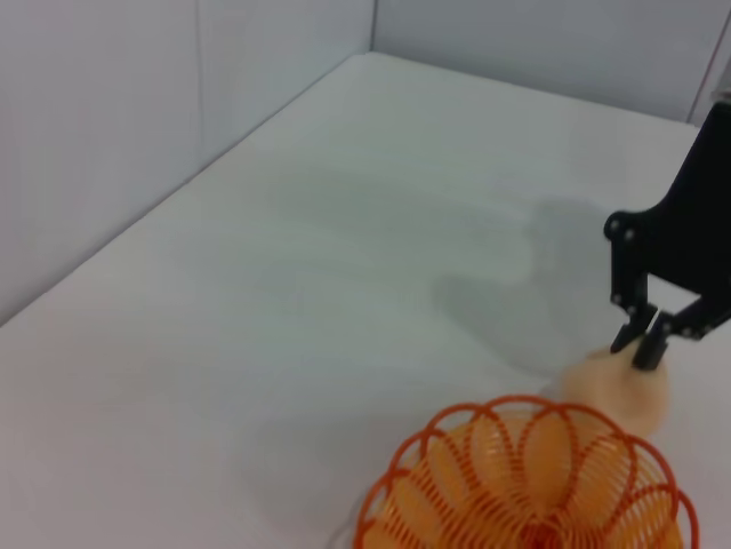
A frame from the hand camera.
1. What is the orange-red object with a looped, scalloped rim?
A woven-style plastic basket
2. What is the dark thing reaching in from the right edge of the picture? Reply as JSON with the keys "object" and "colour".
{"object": "hand-like gripper", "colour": "black"}
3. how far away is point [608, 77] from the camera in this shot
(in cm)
It's roughly 78.2 centimeters from the lens.
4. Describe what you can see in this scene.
A pale, mostly empty surface is bordered by light-coloured walls or panels. An orange-red basket with a looped rim sits at the bottom, partly cut off. At the right, a black hand-like gripper is at a pale beige, rounded object just behind the basket.
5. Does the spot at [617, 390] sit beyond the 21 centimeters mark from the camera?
Yes
